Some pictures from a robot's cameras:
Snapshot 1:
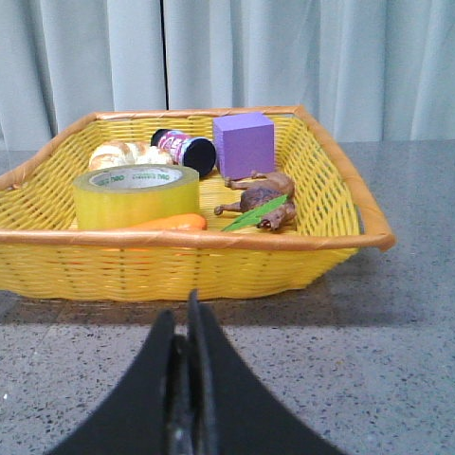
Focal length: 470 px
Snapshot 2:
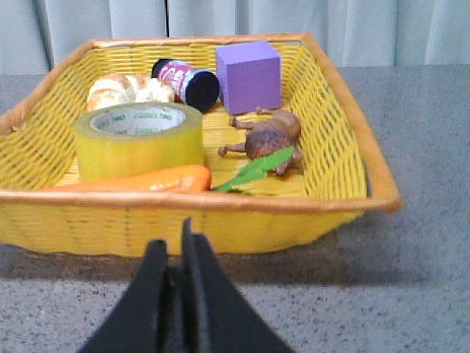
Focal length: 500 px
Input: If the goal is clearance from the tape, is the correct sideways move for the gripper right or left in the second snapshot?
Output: Right.
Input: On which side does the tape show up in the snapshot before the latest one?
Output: Left.
